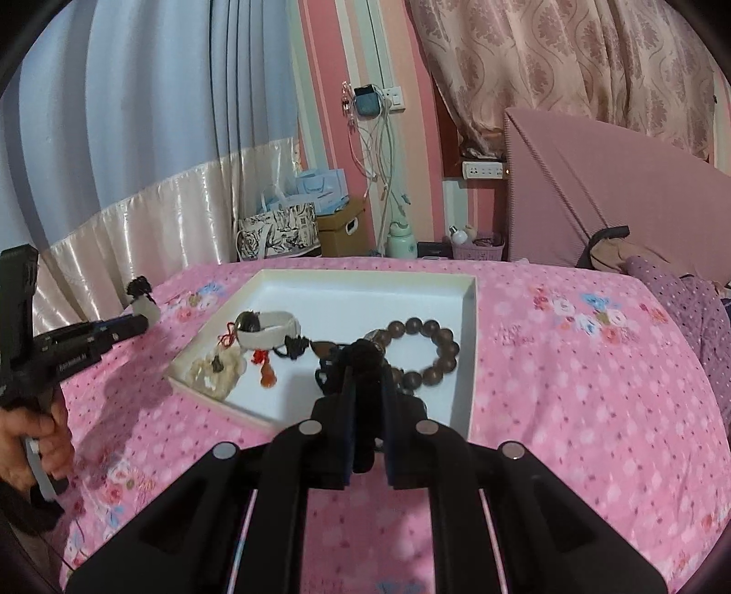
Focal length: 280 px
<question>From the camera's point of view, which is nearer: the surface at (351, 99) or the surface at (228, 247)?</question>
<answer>surface at (228, 247)</answer>
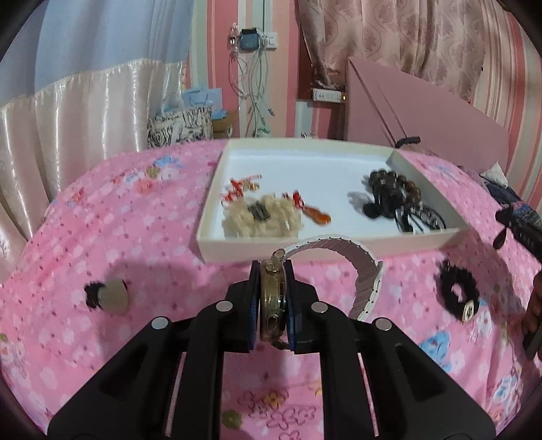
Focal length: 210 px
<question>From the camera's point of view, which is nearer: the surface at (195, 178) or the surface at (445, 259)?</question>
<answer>surface at (445, 259)</answer>
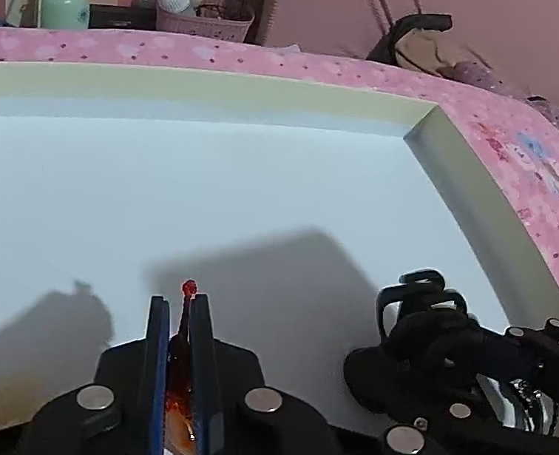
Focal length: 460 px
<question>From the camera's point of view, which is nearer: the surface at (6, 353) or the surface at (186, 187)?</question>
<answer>surface at (6, 353)</answer>
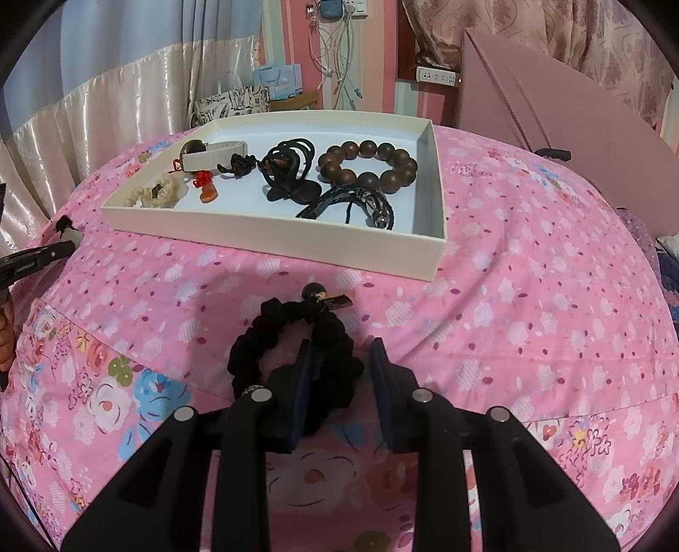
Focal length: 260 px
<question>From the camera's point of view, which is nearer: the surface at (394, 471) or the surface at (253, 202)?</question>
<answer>surface at (394, 471)</answer>
